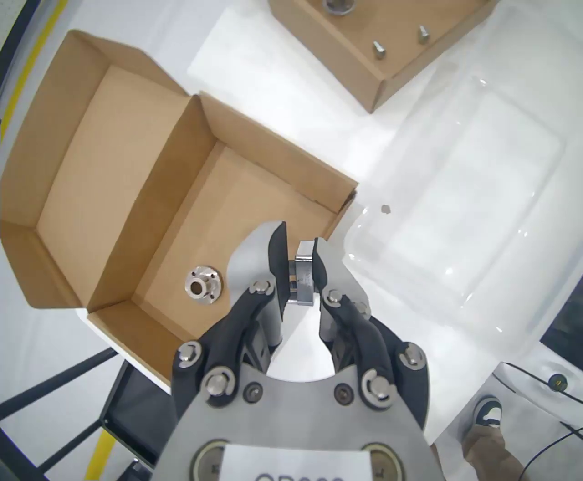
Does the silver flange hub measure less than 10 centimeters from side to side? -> Yes.
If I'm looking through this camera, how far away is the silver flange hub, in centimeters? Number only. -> 30.1
